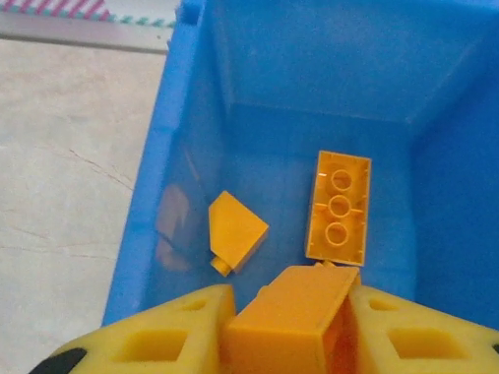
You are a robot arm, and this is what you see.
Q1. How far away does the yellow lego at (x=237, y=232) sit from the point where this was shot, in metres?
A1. 0.203 metres

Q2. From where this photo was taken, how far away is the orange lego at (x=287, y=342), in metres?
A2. 0.066 metres

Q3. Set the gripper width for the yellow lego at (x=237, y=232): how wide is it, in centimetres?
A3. 2.8 centimetres

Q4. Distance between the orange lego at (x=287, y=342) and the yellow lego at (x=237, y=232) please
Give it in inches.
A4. 5.5 inches

